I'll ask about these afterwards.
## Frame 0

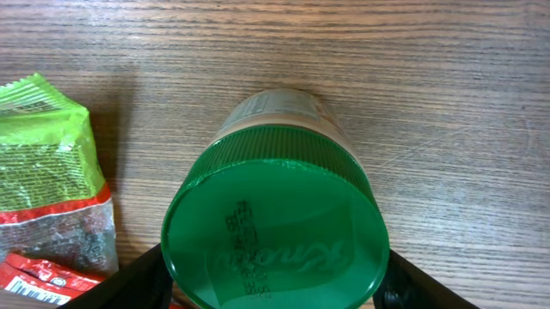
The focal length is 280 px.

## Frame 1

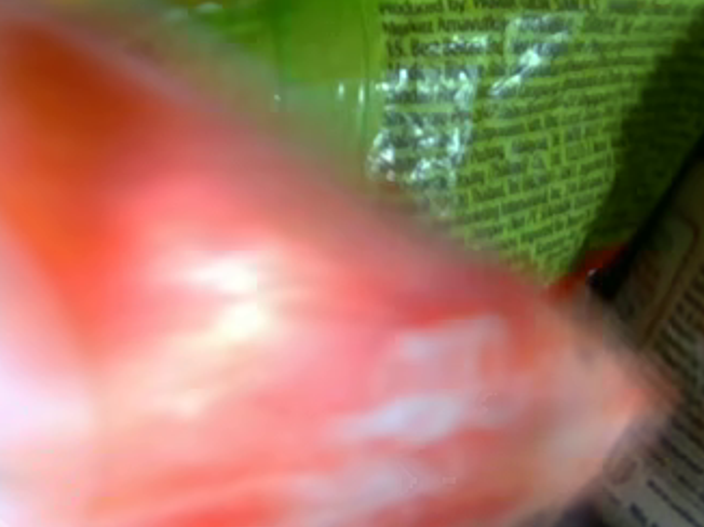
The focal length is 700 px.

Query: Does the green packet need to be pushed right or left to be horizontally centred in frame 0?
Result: right
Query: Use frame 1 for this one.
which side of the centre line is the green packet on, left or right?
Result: right
